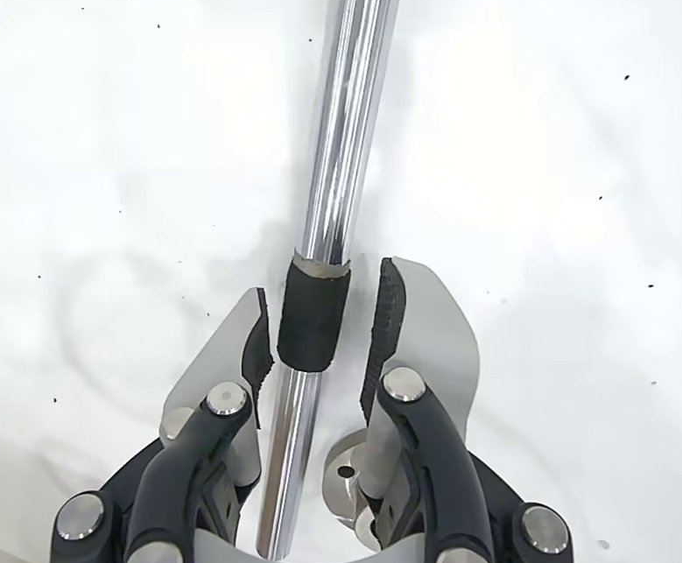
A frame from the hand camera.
Euclidean distance the small metal flange at x=344, y=471 to the chrome rod at x=355, y=59	14 cm.
greater camera distance (the small metal flange at x=344, y=471, the chrome rod at x=355, y=59)	The small metal flange.
the spot at x=601, y=48 camera range	10 cm.
line length the spot at x=608, y=319 to the spot at x=569, y=445	5 cm.
estimated 3D distance, the spot at x=259, y=276 to the spot at x=601, y=48	11 cm.
camera-to-spot at x=259, y=276 distance	13 cm.
closer to viewer the spot at x=608, y=319 vs the spot at x=569, y=445	The spot at x=608, y=319.
